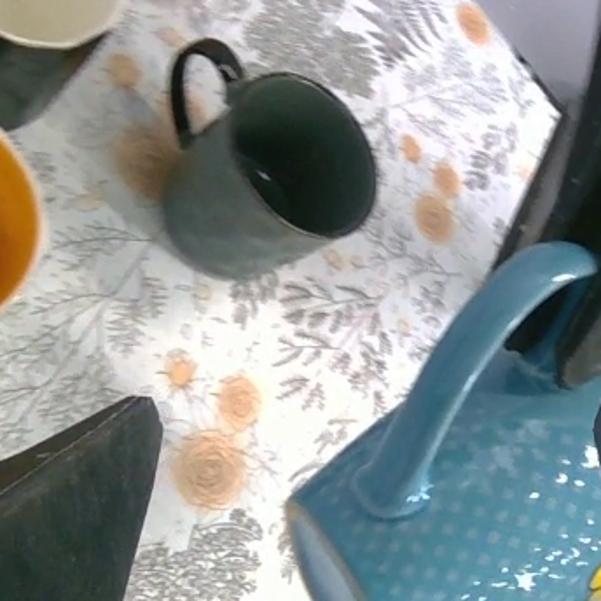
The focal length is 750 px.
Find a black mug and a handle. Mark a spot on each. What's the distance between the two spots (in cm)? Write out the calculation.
Black mug: at (294, 187), depth ≈ 44.8 cm
Handle: at (545, 266), depth ≈ 18.2 cm
Gap in the image plane ≈ 11.4 cm
Depth gap = 44.8 - 18.2 = 26.6 cm
Total distance = √(gap in the image plane² + depth gap²) = √(11.4² + 26.6²) = 28.9 cm
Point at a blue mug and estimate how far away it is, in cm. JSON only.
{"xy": [448, 523], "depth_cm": 18.0}
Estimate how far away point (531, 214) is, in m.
0.65
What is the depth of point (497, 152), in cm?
63.8
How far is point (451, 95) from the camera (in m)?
0.62
